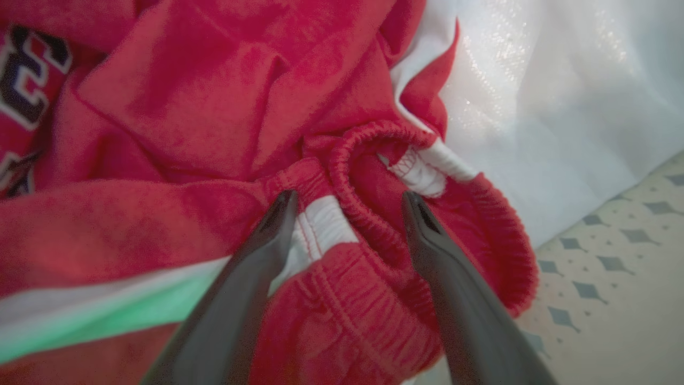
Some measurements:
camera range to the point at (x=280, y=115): 101 mm.
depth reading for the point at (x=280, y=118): 101 mm.
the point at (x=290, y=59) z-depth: 104 mm.
